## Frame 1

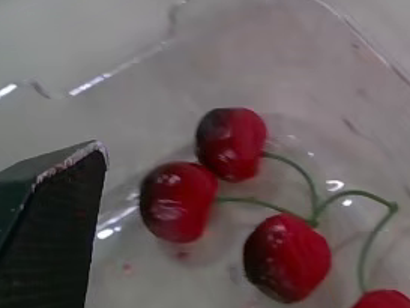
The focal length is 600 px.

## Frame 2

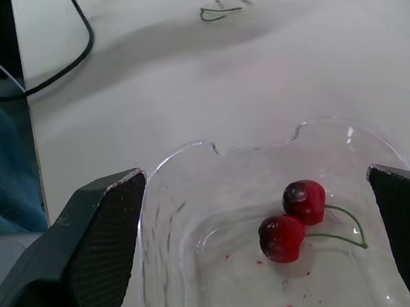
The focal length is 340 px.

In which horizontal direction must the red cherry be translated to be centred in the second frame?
left
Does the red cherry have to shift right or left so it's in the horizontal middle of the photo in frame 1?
left
